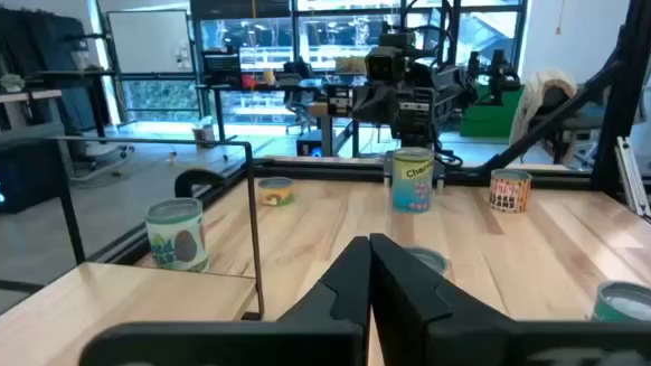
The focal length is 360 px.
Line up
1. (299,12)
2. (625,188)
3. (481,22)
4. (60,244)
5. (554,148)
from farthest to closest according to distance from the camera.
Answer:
(299,12), (481,22), (554,148), (60,244), (625,188)

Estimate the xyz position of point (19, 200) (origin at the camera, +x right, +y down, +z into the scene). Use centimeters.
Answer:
(-229.1, 13.5, 273.6)

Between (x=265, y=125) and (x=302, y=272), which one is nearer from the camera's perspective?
(x=302, y=272)

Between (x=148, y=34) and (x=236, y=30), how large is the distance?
3.703 feet

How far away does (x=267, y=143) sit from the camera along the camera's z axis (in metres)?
3.97

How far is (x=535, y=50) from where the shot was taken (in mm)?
3719

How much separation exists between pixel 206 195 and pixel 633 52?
2.554ft

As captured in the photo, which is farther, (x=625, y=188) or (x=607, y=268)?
(x=625, y=188)

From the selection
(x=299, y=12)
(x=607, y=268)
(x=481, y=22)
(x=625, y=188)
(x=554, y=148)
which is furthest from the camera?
(x=299, y=12)

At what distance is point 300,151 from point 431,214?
222.9cm

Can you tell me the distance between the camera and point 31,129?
3.07 metres

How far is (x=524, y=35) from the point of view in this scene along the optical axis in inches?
146.02

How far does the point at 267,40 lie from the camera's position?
4255 millimetres

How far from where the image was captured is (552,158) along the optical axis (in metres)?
3.00

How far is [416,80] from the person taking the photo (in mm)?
661

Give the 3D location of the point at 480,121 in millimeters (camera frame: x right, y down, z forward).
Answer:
(1600, -633, 3699)

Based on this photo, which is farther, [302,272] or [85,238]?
[85,238]

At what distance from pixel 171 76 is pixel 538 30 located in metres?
4.16

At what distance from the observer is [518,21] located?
372.0 cm

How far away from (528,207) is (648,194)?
0.838ft

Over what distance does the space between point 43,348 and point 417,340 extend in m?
0.32

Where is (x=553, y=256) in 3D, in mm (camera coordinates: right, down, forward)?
(296, 96, 460)

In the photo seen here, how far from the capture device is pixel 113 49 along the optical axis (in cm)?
453.3
